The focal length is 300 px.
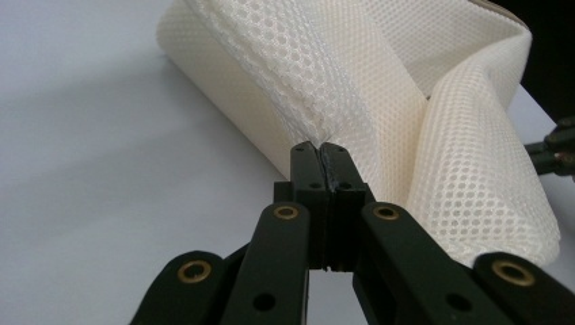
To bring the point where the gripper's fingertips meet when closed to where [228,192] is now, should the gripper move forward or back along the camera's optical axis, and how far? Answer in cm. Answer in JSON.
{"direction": "forward", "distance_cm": 7.2}

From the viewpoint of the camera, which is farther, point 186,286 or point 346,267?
point 346,267

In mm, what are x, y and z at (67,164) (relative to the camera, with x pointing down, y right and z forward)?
(1, -117, 155)

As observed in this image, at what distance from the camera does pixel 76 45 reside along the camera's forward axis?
184mm

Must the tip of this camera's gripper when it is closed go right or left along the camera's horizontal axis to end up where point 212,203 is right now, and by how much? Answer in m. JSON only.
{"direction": "left", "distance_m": 0.055}

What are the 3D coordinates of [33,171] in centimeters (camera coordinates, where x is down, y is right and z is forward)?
(0.4, -12.9, 14.8)

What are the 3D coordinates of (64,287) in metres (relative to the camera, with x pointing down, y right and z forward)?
(0.058, -0.103, 0.134)

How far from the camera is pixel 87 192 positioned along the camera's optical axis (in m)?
0.153

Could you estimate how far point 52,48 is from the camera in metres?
0.178

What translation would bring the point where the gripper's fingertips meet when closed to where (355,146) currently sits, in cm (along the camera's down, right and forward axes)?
(-1.1, 2.8, 5.2)

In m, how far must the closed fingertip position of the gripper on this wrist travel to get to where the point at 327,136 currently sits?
0.039

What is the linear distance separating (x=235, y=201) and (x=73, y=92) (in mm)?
114

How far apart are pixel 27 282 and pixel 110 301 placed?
0.035 metres

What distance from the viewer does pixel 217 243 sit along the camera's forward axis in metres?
0.169

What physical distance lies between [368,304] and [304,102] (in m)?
0.088

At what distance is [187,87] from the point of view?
204 mm

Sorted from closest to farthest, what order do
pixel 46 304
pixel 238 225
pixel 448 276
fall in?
pixel 448 276
pixel 46 304
pixel 238 225

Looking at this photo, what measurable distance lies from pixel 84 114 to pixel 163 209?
0.237 feet

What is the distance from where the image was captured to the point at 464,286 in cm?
5.2

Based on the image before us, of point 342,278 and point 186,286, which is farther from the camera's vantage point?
point 342,278

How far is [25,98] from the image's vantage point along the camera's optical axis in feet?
0.528

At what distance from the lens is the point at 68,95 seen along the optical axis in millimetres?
170

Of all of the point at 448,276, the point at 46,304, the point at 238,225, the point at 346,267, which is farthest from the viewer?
the point at 238,225

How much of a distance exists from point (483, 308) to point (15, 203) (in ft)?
0.613

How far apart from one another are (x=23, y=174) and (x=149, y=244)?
0.071 metres

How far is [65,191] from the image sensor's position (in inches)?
5.89

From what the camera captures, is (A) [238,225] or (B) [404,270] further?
(A) [238,225]
